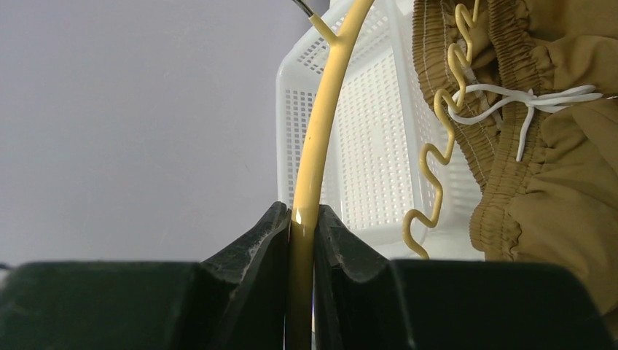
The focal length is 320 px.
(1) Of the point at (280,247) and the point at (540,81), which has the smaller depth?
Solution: point at (280,247)
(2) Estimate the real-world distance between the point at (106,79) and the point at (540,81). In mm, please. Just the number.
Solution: 545
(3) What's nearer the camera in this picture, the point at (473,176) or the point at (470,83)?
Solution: point at (470,83)
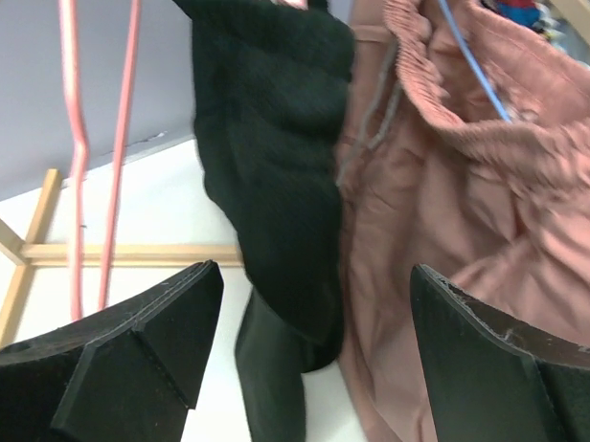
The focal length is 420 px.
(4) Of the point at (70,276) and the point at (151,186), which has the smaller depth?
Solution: point at (70,276)
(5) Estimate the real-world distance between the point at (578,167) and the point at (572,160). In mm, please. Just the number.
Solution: 4
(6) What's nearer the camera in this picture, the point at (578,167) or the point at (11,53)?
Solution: point at (578,167)
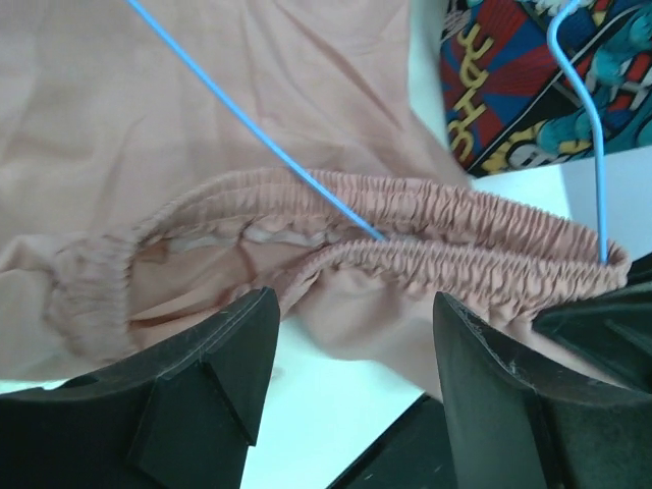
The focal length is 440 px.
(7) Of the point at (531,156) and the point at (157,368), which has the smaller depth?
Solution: point at (157,368)
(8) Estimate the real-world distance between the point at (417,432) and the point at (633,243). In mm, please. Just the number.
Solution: 469
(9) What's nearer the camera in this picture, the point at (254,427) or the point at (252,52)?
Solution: point at (254,427)
